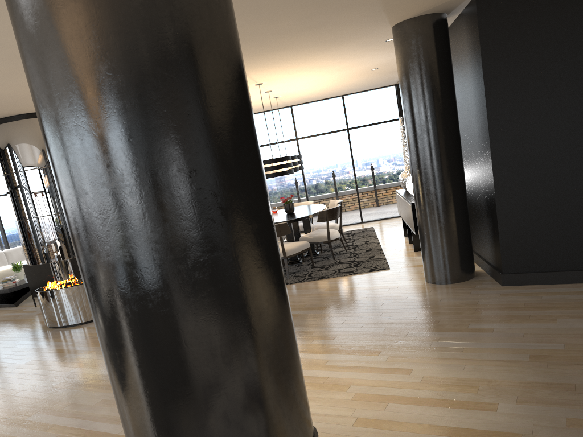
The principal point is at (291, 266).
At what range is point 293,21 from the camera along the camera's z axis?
4288mm

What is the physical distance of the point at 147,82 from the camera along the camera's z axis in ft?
6.19

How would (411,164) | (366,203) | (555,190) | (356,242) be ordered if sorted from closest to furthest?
(555,190) < (411,164) < (356,242) < (366,203)

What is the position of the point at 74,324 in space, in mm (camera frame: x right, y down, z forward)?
(-2869, 759, 6640)

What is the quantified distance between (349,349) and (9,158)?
4910 mm

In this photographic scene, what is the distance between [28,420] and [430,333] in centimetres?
330

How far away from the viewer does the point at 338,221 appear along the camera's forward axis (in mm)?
11125

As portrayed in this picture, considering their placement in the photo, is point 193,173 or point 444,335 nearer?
point 193,173

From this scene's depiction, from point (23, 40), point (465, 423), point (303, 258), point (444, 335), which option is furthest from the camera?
point (303, 258)

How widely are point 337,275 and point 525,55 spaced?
3344 millimetres

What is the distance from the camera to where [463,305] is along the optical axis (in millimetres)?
4707

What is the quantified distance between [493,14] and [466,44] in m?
0.57

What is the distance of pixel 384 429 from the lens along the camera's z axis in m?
2.91

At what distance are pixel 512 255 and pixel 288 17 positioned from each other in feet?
10.00

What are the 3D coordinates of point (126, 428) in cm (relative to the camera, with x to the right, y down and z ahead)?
(-74, 73, 225)

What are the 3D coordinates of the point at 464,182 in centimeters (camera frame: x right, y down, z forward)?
(183, -89, 533)

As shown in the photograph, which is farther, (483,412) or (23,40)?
(483,412)

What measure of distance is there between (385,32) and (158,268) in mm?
4465

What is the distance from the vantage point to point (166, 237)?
6.54ft

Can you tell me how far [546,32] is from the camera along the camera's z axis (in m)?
4.34

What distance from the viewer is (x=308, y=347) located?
4390 mm

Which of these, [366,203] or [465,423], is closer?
[465,423]

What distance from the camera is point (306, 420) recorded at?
8.02ft
